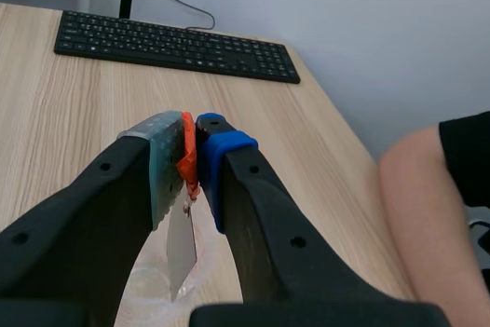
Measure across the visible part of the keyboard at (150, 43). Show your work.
Real size: about 41.6 cm
Edges: (57, 31), (292, 62)
Size in pixels = sqrt((292 - 57)^2 + (62 - 31)^2) = 237 px
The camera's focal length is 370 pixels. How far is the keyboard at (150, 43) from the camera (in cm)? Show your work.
Distance = focal length * real size / size in pixels = 370 * 41.6 / 237 = 64.9 cm
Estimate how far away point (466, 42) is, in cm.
64.8
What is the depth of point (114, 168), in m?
0.087
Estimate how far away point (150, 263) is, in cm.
33.1
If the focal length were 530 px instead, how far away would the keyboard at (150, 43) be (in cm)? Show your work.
Distance = focal length * real size / size in pixels = 530 * 41.6 / 237 = 93.0 cm
